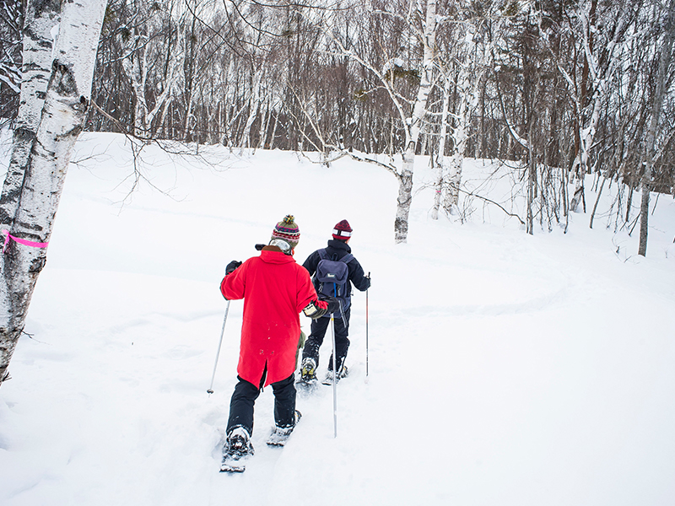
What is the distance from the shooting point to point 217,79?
67.4 ft

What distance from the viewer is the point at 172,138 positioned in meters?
3.30

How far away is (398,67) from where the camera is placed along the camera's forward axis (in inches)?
356

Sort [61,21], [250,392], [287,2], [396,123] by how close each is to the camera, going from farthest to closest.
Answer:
1. [396,123]
2. [287,2]
3. [250,392]
4. [61,21]

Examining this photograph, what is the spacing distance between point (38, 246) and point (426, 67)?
26.8 feet

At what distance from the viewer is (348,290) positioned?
3545 mm

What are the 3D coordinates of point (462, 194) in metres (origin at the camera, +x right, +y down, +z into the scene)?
(4.82, -2.26, 14.02)

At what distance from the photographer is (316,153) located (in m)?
19.9

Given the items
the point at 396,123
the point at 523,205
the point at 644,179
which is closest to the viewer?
the point at 644,179

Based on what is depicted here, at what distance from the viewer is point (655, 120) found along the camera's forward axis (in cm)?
848

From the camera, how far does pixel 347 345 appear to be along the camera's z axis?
368 centimetres

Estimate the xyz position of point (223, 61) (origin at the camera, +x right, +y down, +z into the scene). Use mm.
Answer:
(-5882, -9876, 18734)

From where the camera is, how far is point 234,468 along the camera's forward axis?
2350 mm

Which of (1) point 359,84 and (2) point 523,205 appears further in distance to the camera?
(1) point 359,84

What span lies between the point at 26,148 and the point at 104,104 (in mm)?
26115

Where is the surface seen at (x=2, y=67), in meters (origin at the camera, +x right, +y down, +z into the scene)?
(-5.15, -2.86, 5.61)

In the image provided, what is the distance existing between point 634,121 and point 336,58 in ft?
44.1

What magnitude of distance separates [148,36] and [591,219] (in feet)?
64.6

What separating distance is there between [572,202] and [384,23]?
8.54 meters

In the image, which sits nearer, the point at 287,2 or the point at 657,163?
the point at 287,2

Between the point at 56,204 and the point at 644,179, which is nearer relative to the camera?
the point at 56,204

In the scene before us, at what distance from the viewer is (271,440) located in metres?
2.64

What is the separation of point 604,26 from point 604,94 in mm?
2052
